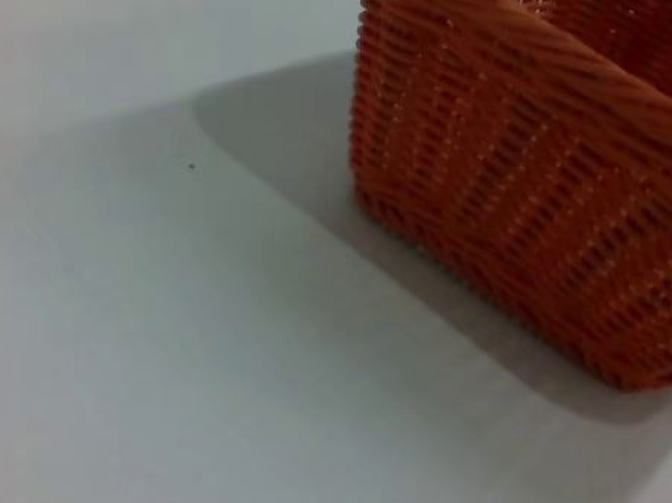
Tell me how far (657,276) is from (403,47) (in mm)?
104

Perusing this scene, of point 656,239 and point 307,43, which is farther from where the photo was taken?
point 307,43

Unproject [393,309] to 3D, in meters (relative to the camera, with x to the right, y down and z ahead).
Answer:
(0.019, 0.019, 0.301)

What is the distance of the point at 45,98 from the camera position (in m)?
0.31

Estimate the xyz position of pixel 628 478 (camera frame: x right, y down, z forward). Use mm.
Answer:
(88, 69, 282)

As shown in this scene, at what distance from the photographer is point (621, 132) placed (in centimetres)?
25.2

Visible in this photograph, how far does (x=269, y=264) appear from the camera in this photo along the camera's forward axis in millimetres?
292

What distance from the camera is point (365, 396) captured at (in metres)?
0.26

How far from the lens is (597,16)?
18.86 inches

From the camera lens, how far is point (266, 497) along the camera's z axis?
8.61 inches

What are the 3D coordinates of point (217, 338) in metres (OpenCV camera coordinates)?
(-0.034, 0.025, 0.255)

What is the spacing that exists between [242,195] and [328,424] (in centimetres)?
10.2

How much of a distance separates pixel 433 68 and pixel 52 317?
0.14 meters

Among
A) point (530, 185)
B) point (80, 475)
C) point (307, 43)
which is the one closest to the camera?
point (80, 475)

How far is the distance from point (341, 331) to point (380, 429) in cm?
3.9

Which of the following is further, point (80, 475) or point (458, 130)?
point (458, 130)

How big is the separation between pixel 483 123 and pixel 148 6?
0.19 meters

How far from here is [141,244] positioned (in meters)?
0.27

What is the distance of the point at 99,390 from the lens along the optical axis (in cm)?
22.3

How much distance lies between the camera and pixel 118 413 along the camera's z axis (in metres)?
0.22

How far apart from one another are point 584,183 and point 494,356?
0.07m

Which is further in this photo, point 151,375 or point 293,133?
point 293,133

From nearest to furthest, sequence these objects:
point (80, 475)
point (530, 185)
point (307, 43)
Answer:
point (80, 475)
point (530, 185)
point (307, 43)
